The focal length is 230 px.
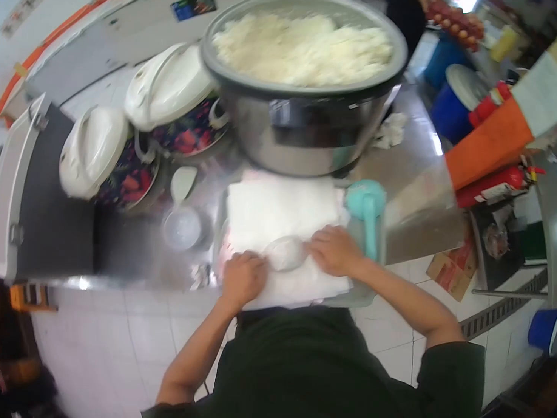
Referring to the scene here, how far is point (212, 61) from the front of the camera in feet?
0.98

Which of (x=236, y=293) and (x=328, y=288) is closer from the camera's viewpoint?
(x=236, y=293)

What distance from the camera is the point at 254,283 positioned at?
44.3 cm

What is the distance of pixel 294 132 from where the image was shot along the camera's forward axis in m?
0.40

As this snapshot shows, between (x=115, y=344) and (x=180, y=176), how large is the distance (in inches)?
63.51

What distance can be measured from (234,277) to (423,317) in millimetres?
373

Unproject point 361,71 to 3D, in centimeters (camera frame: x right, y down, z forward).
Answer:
(12.1, -20.0, 27.9)

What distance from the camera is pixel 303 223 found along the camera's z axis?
0.54 m

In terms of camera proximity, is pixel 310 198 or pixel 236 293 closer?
pixel 236 293

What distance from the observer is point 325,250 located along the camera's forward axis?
466 millimetres

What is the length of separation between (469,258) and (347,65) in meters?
1.66

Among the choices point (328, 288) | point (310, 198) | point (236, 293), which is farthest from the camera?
point (310, 198)

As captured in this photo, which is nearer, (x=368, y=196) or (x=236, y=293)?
(x=236, y=293)

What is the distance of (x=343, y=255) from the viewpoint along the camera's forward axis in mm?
445

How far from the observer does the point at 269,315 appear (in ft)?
1.42

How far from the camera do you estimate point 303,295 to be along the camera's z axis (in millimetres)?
496

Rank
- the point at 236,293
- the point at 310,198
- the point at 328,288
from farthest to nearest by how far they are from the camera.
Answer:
the point at 310,198 → the point at 328,288 → the point at 236,293

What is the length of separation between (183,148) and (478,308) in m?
2.11

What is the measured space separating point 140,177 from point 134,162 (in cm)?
6.4

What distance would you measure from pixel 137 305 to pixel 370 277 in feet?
4.63

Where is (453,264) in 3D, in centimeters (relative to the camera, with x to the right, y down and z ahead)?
(120.6, 36.9, 123.0)

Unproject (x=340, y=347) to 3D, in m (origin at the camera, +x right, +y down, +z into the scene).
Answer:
(0.095, 0.208, 0.297)

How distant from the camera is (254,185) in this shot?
0.56 m
